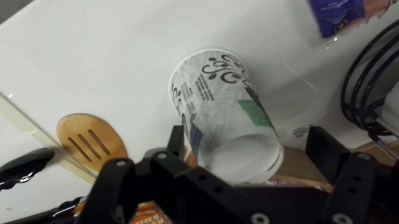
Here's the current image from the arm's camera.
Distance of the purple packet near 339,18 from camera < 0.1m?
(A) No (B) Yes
A
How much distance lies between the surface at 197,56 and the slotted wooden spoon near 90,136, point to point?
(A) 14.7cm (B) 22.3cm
A
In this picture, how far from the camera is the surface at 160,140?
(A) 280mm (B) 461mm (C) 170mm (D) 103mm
A
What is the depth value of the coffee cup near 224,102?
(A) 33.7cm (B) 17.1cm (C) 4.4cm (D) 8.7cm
B
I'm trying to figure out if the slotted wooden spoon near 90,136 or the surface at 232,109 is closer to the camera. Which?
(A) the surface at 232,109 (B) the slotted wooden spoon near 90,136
A
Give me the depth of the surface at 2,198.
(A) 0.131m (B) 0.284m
B
